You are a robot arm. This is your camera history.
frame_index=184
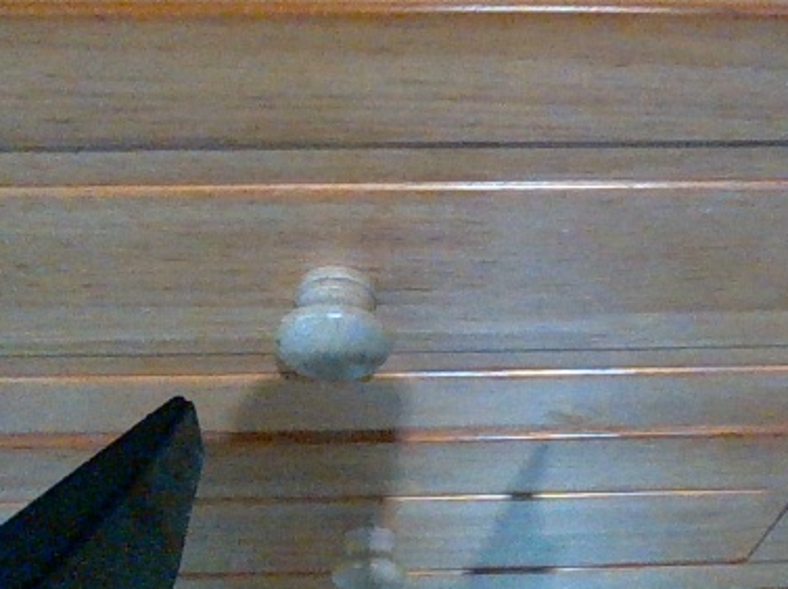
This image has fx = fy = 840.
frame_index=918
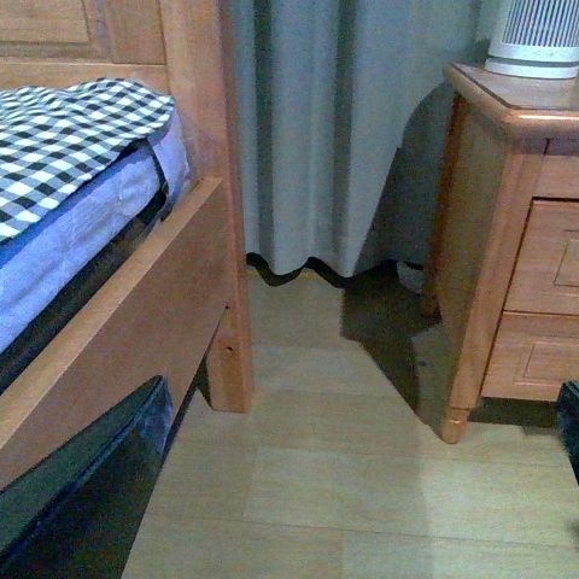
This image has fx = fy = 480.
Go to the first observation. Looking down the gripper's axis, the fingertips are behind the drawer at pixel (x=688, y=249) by 6 cm.
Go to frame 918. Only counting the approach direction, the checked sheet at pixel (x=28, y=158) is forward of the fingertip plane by 24 cm.
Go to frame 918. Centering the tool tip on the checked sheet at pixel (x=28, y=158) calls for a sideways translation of 20 cm left.
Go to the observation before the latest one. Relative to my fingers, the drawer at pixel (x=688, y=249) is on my right.
